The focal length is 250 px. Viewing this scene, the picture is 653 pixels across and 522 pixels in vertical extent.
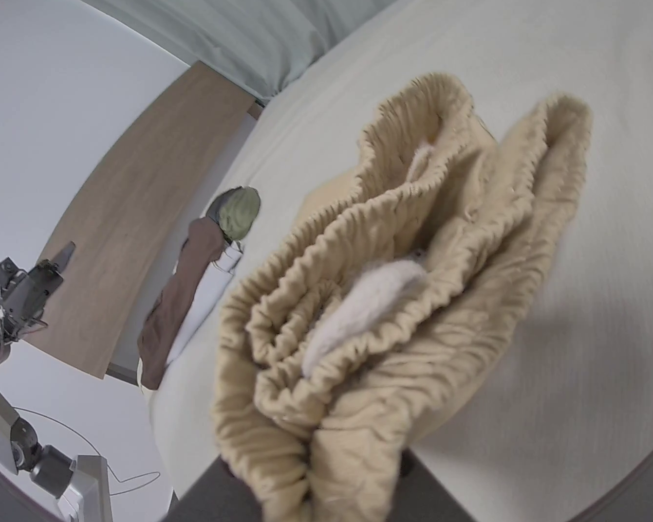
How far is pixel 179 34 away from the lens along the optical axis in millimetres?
874

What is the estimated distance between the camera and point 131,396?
707 millimetres

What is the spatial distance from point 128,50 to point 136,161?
72.7 cm

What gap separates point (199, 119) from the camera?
1.012m

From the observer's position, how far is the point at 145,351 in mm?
521

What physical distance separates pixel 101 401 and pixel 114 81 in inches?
54.24

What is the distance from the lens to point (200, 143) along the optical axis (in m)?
1.007

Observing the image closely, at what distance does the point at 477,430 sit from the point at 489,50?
1.117ft

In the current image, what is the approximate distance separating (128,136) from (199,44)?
25.26 inches

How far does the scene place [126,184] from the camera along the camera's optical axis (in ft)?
2.590

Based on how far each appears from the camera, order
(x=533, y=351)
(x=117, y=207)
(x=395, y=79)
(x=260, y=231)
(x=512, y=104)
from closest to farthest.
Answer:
(x=533, y=351) → (x=512, y=104) → (x=395, y=79) → (x=260, y=231) → (x=117, y=207)

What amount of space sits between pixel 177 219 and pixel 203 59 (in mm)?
892

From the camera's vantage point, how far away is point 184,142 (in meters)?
0.959

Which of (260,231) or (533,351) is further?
(260,231)

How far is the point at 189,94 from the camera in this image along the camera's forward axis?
98.4cm

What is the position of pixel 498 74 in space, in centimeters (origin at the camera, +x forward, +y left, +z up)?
(17.4, -16.4, 17.2)

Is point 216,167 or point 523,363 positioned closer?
point 523,363

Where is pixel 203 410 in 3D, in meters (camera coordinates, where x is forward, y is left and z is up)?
(0.284, 0.160, -0.200)

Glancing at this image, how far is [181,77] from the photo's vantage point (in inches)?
37.77

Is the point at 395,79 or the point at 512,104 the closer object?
the point at 512,104

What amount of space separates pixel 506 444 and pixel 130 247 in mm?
1073

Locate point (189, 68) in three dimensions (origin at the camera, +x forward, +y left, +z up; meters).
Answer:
(0.991, 0.705, 0.997)

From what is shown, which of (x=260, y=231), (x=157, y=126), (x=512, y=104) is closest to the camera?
(x=512, y=104)
